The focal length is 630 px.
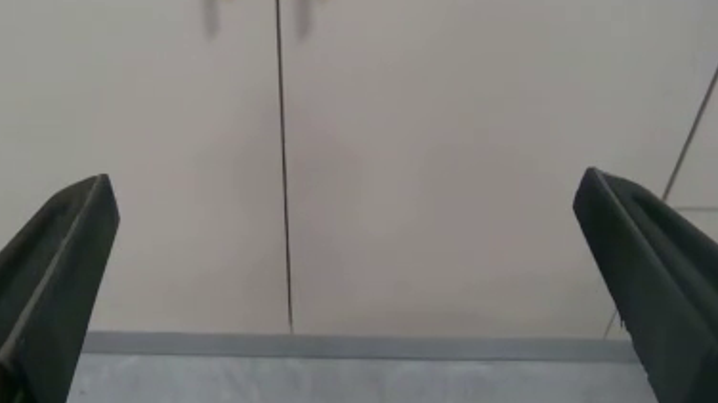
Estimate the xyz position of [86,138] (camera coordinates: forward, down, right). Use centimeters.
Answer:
(61.3, -6.4, -28.0)

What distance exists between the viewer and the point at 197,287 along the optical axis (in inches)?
29.20

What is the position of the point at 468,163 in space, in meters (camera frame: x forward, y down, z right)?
(0.657, -0.038, 0.110)

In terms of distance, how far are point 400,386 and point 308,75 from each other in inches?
19.17

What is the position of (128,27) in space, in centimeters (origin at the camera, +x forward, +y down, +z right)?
(54.9, -15.7, -21.0)

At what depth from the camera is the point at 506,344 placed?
896 mm

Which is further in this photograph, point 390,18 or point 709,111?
point 709,111

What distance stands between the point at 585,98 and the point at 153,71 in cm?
41.3

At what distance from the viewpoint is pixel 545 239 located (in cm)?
72.3

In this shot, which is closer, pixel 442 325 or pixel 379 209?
pixel 379 209

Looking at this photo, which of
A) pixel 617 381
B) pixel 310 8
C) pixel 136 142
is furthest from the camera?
pixel 617 381

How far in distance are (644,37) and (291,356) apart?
0.60m

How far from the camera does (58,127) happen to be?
1.977ft

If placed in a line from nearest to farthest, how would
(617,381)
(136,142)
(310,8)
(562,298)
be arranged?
(310,8) < (136,142) < (562,298) < (617,381)

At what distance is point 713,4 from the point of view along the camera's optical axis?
0.57m

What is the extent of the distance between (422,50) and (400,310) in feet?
1.12

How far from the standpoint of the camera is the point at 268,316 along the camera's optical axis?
77.8 cm

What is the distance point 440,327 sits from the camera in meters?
0.80

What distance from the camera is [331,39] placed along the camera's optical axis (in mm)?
568

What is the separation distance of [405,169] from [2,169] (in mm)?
427

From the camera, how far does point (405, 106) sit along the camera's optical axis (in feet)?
2.01

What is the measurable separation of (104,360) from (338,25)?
613 millimetres

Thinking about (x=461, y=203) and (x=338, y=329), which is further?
(x=338, y=329)
